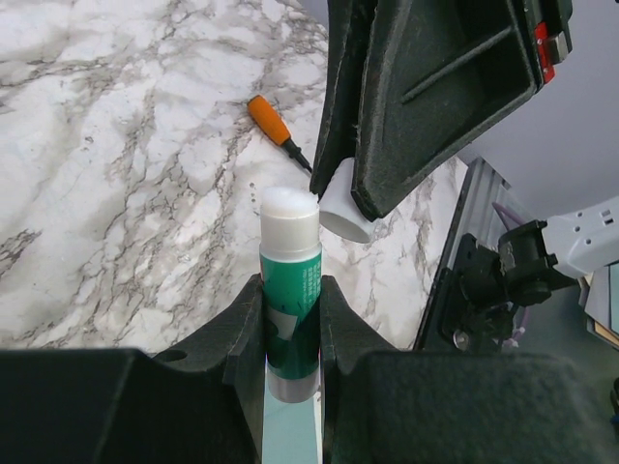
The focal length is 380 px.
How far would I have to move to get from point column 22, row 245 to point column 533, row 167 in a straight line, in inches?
30.5 in
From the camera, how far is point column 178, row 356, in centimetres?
7.3 cm
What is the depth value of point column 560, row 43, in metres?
0.129 m
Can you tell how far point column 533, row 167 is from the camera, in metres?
0.706 m
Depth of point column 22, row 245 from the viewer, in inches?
11.7 in
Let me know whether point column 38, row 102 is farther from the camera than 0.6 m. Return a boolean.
false
